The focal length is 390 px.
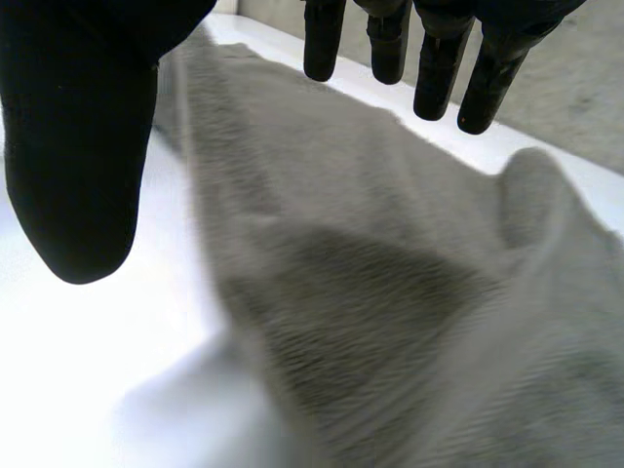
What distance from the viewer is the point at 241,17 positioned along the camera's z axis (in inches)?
36.74

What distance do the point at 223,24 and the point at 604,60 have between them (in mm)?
721

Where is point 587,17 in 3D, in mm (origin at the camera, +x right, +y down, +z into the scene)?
(404, -310, 551)

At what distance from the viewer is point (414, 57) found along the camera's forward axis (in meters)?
0.721

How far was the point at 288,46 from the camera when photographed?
813mm

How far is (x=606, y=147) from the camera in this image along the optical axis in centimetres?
58.7

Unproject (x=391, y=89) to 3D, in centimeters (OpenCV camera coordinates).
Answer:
(15.3, -26.2, 70.8)

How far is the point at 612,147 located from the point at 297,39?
2.109 ft

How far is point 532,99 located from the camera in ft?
2.056

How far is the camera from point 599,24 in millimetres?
547

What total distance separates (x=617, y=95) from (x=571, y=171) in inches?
4.97

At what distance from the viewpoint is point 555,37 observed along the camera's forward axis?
22.90 inches

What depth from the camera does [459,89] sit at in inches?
27.35

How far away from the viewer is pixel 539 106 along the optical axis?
0.624 m

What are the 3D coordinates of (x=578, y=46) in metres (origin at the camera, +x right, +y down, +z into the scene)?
(0.403, -0.275, 0.568)
